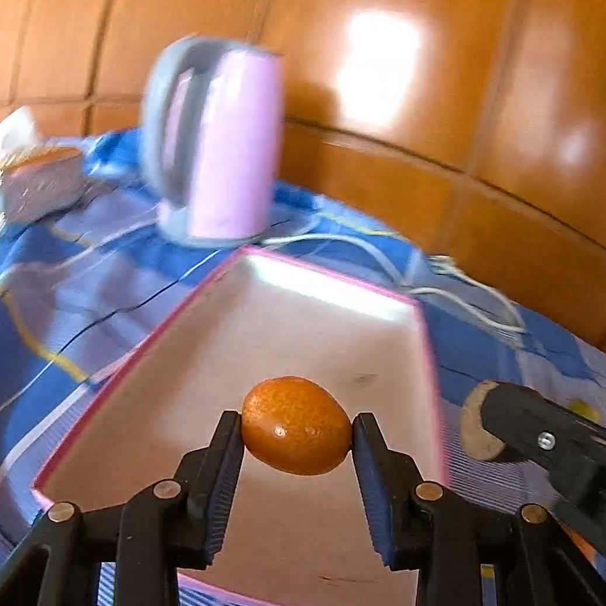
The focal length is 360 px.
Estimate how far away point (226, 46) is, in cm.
28.0
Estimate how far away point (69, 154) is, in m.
0.396
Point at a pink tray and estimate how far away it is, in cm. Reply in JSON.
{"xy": [408, 305], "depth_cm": 34.3}
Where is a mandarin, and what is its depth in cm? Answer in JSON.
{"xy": [297, 425], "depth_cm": 11.0}
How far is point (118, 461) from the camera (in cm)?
16.6
